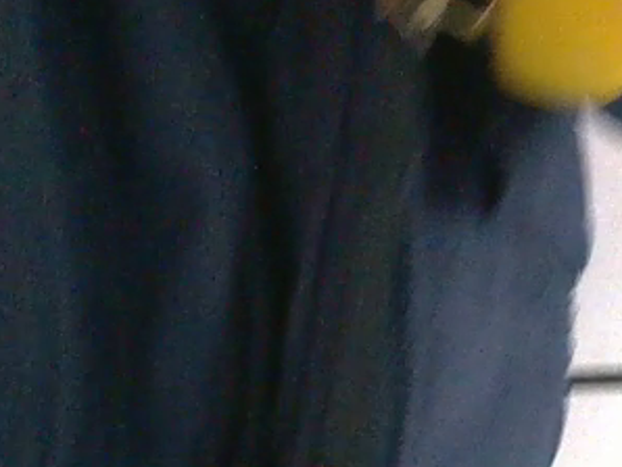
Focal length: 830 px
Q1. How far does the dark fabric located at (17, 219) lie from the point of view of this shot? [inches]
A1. 5.4in.

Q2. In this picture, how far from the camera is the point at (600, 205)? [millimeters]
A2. 177mm.

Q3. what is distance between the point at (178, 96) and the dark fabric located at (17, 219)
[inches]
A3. 1.3in.

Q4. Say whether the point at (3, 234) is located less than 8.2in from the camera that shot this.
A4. Yes.

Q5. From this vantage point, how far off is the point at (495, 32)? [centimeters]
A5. 10.4cm.

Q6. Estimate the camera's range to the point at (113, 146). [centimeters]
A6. 14.1cm.

